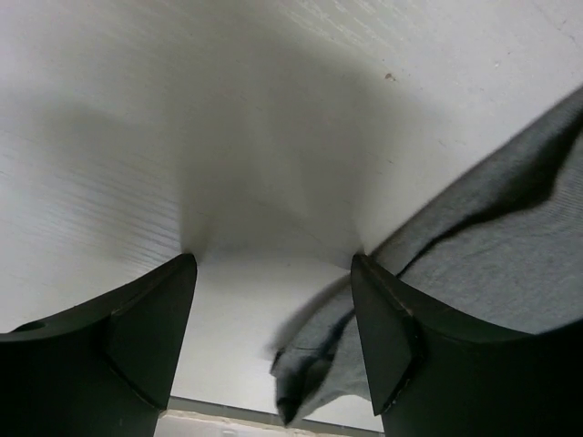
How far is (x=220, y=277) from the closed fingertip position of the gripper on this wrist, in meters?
0.025

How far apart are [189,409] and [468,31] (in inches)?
13.54

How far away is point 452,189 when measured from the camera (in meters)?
0.114

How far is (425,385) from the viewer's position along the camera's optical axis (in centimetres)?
6.8

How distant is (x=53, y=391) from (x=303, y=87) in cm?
8.3

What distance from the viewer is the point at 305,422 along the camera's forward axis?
1.195 feet

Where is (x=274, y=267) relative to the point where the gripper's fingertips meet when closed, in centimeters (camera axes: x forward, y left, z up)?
(0.1, -0.1, -0.2)

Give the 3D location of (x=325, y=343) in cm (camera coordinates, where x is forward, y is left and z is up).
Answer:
(19.3, -2.2, -6.6)

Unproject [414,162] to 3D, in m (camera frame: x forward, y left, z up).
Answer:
(0.107, -0.039, 0.018)

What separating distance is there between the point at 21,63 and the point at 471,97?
11.3cm

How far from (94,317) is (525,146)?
0.401ft

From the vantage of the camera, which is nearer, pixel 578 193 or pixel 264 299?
pixel 578 193

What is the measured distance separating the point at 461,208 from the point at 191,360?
0.192 meters

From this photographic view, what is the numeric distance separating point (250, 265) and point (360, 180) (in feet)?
0.204

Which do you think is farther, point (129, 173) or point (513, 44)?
point (129, 173)

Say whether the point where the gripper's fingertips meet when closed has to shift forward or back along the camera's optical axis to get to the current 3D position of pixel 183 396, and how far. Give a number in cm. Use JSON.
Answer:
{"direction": "forward", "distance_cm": 14.6}

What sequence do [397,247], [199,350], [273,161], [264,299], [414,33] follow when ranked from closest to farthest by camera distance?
[414,33], [273,161], [397,247], [264,299], [199,350]

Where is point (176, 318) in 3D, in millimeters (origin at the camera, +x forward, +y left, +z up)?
(125, 38, -34)

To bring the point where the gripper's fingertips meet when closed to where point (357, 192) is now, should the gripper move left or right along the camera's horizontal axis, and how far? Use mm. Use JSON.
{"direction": "right", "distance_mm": 29}

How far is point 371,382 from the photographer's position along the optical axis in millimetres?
114

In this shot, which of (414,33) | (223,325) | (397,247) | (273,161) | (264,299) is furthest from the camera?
(223,325)

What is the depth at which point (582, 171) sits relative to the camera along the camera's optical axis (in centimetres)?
10.5

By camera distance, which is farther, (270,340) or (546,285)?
(270,340)

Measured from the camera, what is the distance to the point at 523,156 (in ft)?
0.339

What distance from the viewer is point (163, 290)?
112 mm

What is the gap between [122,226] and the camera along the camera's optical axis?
132mm

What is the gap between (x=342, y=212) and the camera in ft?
0.405
